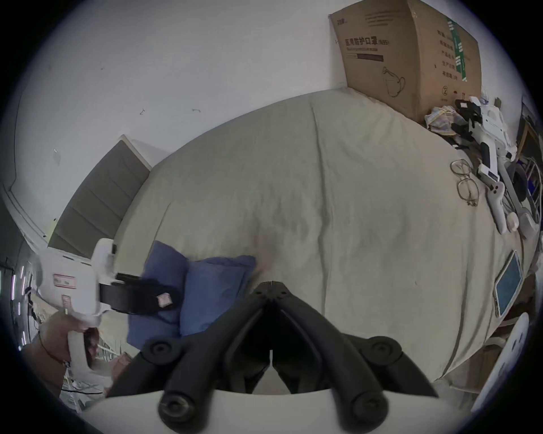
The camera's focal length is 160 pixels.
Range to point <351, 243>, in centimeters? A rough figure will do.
22 centimetres

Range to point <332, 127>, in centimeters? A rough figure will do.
42 centimetres

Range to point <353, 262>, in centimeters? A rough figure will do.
20 centimetres

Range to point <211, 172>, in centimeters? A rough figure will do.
49 centimetres

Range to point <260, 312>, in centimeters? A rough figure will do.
7 centimetres

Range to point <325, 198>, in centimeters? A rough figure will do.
28 centimetres

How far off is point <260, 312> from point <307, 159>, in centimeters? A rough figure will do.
36 centimetres

